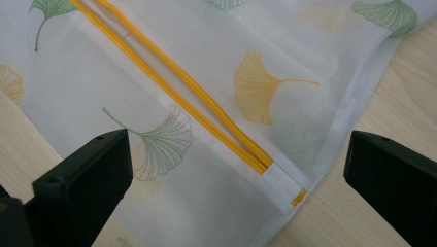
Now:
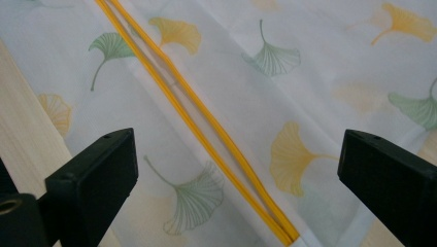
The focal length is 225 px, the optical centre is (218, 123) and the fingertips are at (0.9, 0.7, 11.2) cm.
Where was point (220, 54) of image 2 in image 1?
out of view
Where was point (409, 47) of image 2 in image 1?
out of view
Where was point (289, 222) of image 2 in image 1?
[262, 151]
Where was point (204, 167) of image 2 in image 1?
[169, 111]
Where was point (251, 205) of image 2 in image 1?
[222, 140]
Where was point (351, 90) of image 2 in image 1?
[314, 8]
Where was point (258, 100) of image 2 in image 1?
[216, 36]
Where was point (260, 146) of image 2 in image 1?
[222, 80]
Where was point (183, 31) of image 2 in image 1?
out of view
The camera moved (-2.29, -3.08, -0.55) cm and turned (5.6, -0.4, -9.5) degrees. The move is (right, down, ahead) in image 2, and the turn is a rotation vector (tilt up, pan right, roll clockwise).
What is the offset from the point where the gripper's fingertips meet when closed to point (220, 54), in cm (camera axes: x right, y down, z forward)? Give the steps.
Match in image 1: out of view, so can't triangulate
Depth by eye ≈ 19.8 cm
Right of the camera = (x - centre x) × depth / focal length = (220 - 218) × 19.8 / 225 = 0.2 cm
Down from the camera = (y - centre y) × depth / focal length = (54 - 123) × 19.8 / 225 = -6.1 cm
From the fingertips = (right, down, depth) - fingertips = (0.2, -6.1, 19.8) - (0.9, 0.7, 11.2) = (-0.7, -6.8, 8.6) cm
Between the fingers? no
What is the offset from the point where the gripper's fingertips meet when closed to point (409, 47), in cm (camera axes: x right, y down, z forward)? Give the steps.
Match in image 1: out of view, so can't triangulate
Depth by eye ≈ 21.4 cm
Right of the camera ≈ 18.4 cm
Down from the camera ≈ -7.3 cm
From the fingertips = (right, down, depth) - fingertips = (18.4, -7.3, 21.4) - (0.9, 0.7, 11.2) = (17.5, -8.0, 10.2) cm
Between the fingers? no
